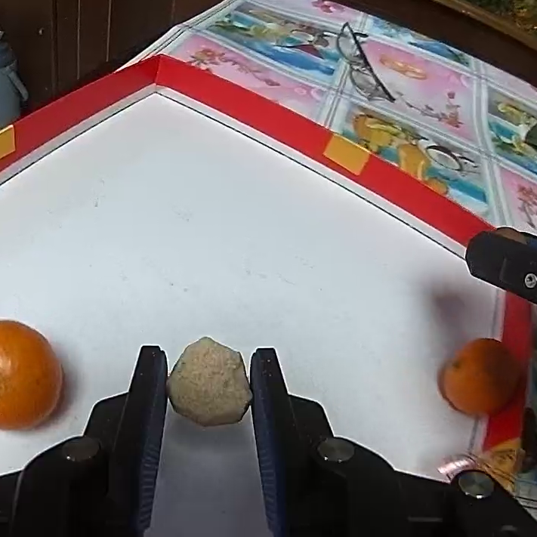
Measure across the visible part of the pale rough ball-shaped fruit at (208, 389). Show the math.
Actual span: about 2.0 cm
Edge pixels: (193, 421), (229, 348)
Span in pixels = sqrt((229 - 193)^2 + (421 - 348)^2) = 81 px
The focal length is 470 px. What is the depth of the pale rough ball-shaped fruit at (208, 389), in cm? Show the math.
Distance = focal length * actual span / span in pixels = 470 * 2.0 / 81 = 11.6 cm
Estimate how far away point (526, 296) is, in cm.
13.1
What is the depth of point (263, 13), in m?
0.452
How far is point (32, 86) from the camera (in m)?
1.385
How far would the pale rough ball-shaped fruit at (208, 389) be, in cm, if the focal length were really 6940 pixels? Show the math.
Distance = focal length * actual span / span in pixels = 6940 * 2.0 / 81 = 171.4 cm
